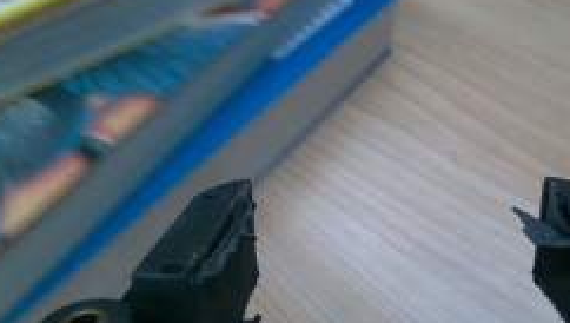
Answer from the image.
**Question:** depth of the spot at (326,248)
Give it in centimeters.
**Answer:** Around 17.3 centimeters.

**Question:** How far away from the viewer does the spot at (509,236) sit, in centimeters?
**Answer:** Somewhere near 17.0 centimeters.

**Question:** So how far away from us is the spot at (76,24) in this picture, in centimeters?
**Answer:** About 15.0 centimeters.

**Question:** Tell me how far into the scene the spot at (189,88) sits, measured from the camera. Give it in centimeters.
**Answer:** Looks like 15.3 centimeters.

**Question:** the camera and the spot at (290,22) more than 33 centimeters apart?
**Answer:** Nope.

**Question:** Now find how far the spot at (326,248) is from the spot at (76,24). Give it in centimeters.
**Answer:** I get 10.0 centimeters.

